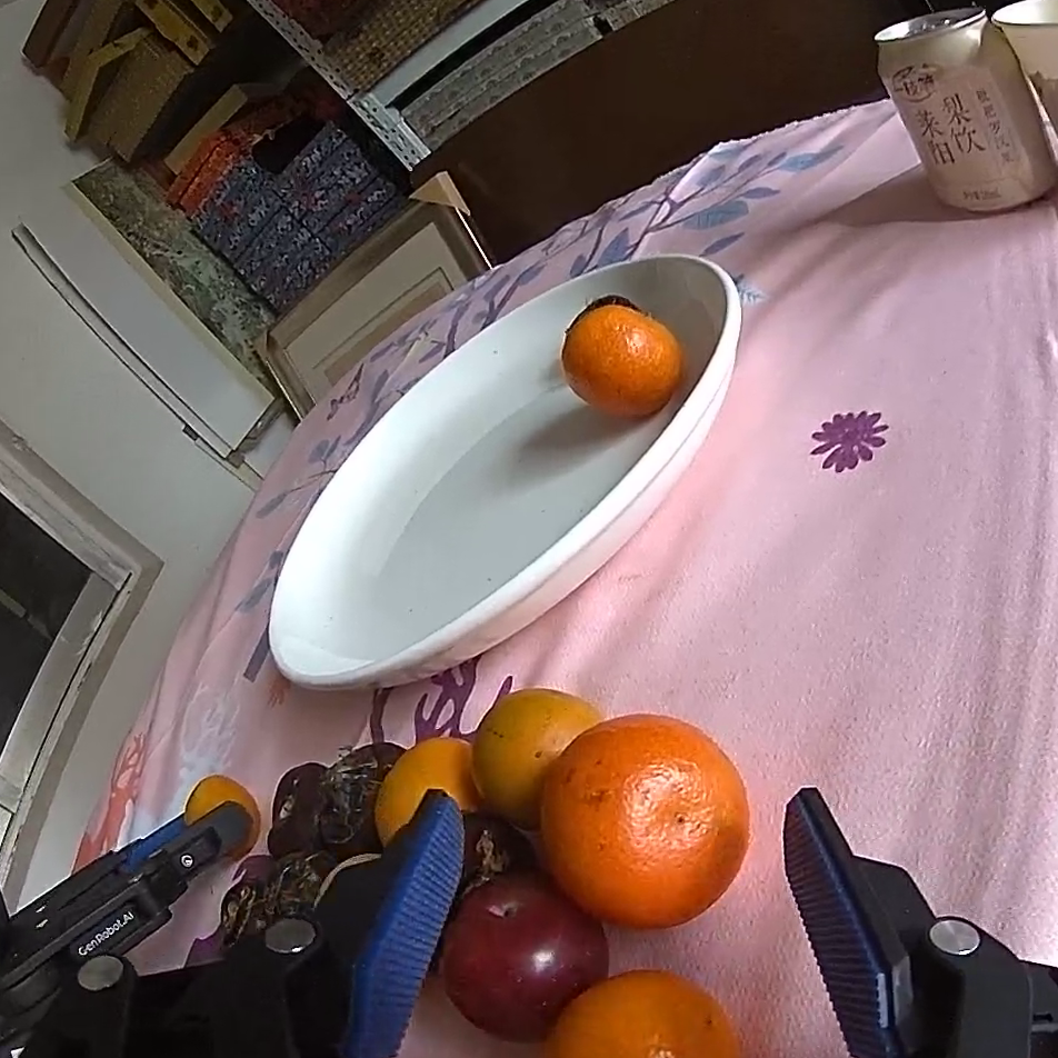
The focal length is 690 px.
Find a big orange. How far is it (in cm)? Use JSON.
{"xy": [645, 818], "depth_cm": 12.7}
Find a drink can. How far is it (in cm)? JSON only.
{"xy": [960, 111], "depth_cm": 19.3}
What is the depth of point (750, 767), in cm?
16.1
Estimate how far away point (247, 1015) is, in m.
0.058
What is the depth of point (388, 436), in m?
0.376
